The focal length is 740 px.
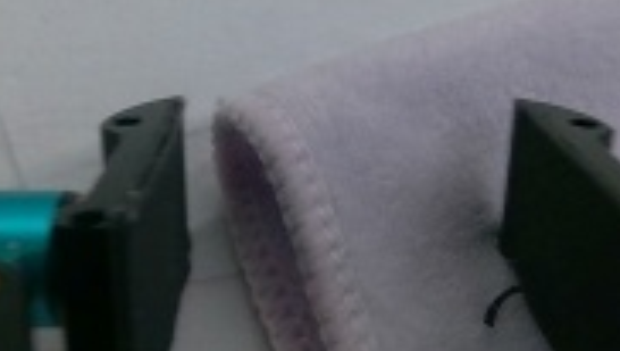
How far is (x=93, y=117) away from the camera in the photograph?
11.4 cm

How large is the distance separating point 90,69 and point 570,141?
0.243 feet

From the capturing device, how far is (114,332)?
0.069 m

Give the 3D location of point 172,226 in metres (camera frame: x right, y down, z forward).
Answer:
(-0.015, 0.006, 0.082)

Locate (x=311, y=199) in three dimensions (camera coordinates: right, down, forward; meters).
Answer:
(0.000, 0.003, 0.089)

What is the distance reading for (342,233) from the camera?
9.3 cm

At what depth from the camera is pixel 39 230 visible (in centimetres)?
7.4

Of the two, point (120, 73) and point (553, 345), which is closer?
point (553, 345)

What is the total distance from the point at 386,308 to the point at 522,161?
2.5 centimetres

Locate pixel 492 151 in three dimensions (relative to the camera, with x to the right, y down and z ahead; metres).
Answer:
(0.025, -0.003, 0.104)

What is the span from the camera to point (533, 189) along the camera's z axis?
0.299ft

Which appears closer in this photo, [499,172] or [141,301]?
[141,301]

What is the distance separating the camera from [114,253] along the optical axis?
6.7 centimetres

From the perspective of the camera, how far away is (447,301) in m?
0.093

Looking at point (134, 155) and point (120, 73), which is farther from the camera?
point (120, 73)

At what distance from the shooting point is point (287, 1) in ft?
0.425

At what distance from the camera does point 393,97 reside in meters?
0.102

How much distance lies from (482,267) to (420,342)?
0.014 m

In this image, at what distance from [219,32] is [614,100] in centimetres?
6.4
